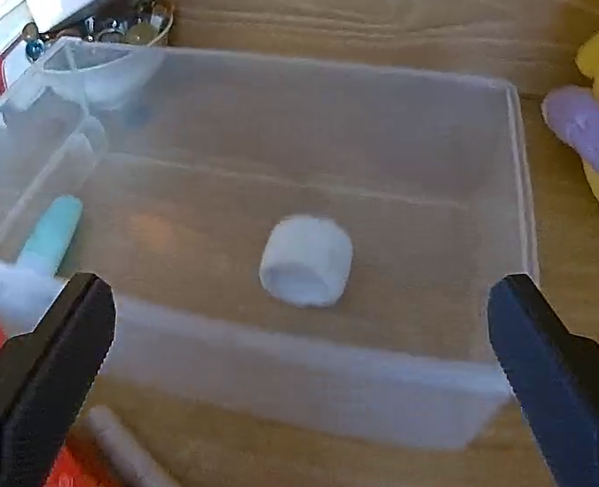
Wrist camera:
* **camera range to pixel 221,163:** 31.9 centimeters
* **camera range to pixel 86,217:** 29.8 centimeters
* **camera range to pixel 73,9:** 30.8 centimeters
